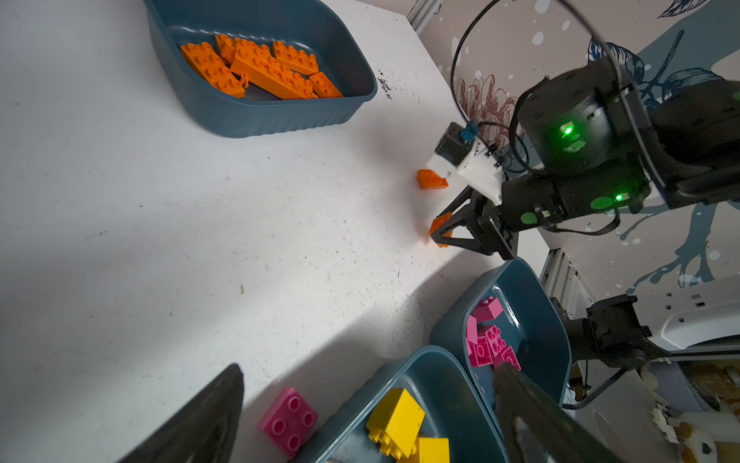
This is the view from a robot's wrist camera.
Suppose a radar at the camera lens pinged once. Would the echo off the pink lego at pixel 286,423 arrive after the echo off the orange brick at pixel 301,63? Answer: no
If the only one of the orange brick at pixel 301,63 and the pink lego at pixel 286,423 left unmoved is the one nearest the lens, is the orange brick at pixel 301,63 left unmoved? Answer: no
